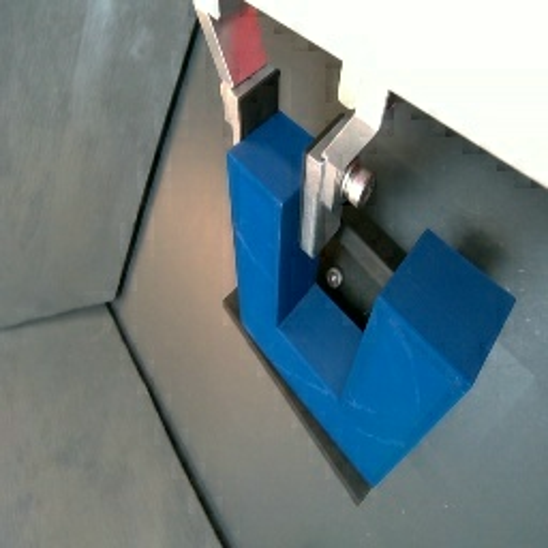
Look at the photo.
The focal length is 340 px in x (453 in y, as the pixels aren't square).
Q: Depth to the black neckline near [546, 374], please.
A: This image doesn't seem to have a black neckline in it.
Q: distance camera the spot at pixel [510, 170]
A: That's 156 mm.
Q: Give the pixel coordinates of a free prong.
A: [439, 322]
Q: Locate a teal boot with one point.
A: This image doesn't seem to have a teal boot in it.
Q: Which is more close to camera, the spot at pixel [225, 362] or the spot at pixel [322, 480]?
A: That's the spot at pixel [322, 480].
